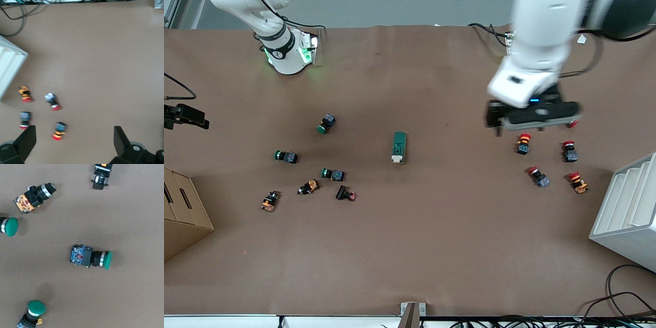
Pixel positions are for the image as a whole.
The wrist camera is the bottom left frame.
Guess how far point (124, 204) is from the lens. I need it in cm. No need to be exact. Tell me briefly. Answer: About 52 cm.
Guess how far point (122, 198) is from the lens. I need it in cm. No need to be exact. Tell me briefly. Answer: About 52 cm.
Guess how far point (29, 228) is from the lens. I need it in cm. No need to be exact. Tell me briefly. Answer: About 57 cm.
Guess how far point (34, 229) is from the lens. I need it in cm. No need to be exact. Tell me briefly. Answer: About 56 cm.
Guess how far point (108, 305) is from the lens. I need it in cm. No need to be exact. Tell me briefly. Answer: About 59 cm.
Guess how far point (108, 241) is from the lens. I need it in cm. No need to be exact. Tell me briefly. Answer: About 55 cm.
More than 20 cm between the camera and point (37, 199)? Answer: yes
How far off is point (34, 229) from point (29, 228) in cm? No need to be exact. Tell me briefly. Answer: Straight line: 1 cm.
